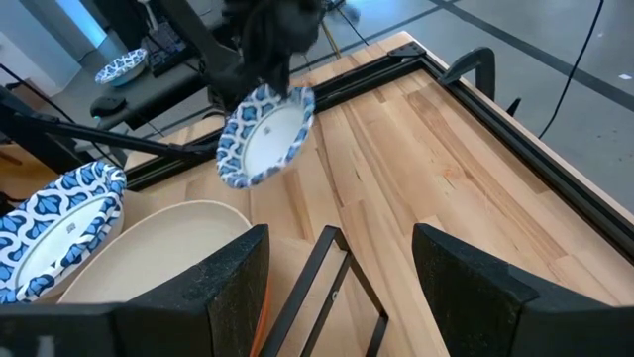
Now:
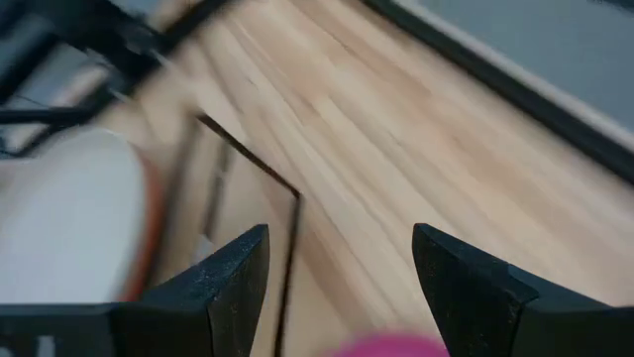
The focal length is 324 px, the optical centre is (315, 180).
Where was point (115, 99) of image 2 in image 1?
hidden
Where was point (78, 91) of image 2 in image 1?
[196, 136]
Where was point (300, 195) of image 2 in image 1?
[388, 319]
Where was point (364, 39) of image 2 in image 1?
[487, 167]
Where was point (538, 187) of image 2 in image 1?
out of view
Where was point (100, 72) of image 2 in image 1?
[219, 125]
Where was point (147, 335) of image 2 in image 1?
on the gripper
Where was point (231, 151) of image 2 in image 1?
[347, 270]
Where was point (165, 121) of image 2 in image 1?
[265, 188]
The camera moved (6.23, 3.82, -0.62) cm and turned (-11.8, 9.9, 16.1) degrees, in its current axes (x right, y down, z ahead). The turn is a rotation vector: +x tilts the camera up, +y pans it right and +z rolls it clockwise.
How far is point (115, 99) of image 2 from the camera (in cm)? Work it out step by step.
In image 1: hidden, so can't triangulate
Depth ≈ 61.6 cm
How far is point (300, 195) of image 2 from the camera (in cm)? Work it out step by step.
In image 1: (388, 319)
Lens distortion: small
Corrected for the turn = (388, 319) rotated by (11.8, -9.9, -16.1) degrees = (352, 228)
Parallax in x = 352 - 300 = 52 px
Pixels from centre = 352 - 315 = 37 px
Depth = (focal length * move right - pixels from centre * move ahead) / parallax = (324 * 6.23 - 37 * (-0.62)) / 52 = (2018.52 - (-22.94)) / 52 = 2041.46 / 52 = 39.3 cm
